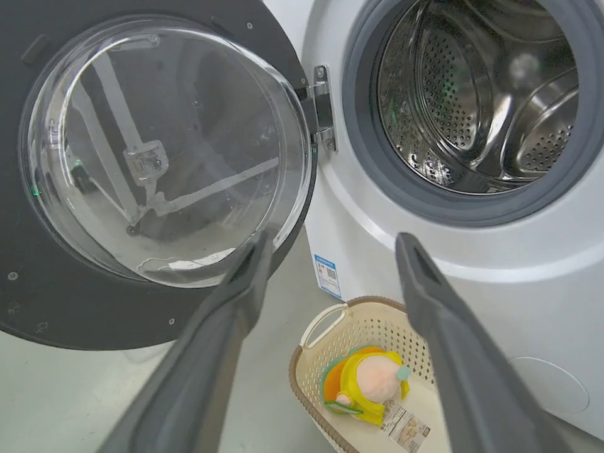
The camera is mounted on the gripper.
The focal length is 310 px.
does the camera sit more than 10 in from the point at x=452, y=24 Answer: Yes.
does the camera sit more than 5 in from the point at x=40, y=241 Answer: Yes.
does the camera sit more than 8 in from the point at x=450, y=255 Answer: Yes.
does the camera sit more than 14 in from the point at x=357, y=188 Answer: Yes.
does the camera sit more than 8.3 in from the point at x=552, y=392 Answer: Yes.
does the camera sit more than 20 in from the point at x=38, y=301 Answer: No.
